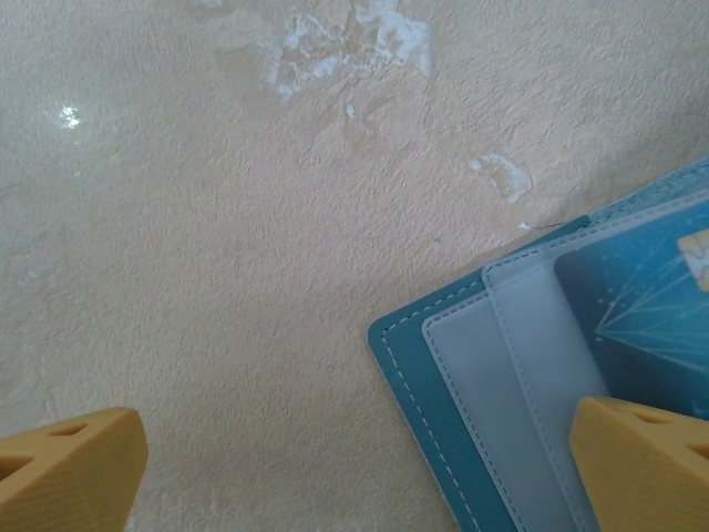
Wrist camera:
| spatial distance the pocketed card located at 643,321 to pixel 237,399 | 0.092 m |
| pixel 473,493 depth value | 0.096 m |
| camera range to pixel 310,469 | 0.104 m |
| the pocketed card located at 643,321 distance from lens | 0.085 m |
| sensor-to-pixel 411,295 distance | 0.104 m |
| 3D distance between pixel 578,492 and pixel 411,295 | 0.055 m |
